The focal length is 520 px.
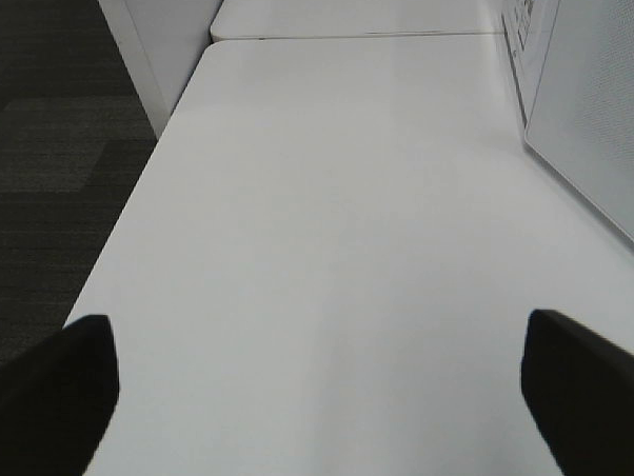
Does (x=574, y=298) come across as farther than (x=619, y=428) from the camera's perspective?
Yes

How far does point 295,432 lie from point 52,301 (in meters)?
1.304

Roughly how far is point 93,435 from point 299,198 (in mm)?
356

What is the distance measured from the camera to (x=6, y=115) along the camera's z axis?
202.6cm

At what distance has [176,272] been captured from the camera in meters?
0.418

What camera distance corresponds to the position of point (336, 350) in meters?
0.361

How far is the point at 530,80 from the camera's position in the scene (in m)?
0.469

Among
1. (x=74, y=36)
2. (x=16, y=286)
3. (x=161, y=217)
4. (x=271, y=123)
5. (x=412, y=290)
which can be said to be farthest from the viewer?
(x=74, y=36)

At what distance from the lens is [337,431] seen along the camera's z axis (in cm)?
32.6

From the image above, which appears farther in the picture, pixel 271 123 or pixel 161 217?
pixel 271 123

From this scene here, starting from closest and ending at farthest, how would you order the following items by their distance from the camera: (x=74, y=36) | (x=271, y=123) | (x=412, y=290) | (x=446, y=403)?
1. (x=446, y=403)
2. (x=412, y=290)
3. (x=271, y=123)
4. (x=74, y=36)

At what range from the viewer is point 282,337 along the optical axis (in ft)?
1.219

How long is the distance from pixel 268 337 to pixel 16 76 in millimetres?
2335

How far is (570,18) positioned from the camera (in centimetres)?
38.2

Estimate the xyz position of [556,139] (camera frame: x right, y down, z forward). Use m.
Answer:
(0.202, -0.083, 0.437)

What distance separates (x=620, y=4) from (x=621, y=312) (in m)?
0.206

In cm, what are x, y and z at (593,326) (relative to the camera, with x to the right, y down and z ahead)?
(18.5, 5.9, 35.3)

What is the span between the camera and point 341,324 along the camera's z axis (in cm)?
37.3

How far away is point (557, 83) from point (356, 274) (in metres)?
0.222

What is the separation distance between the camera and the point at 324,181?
1.536 ft

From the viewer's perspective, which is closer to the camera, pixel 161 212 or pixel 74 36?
pixel 161 212

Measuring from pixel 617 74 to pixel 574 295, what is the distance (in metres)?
0.158

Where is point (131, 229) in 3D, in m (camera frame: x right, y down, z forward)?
(-0.161, -0.008, 0.454)
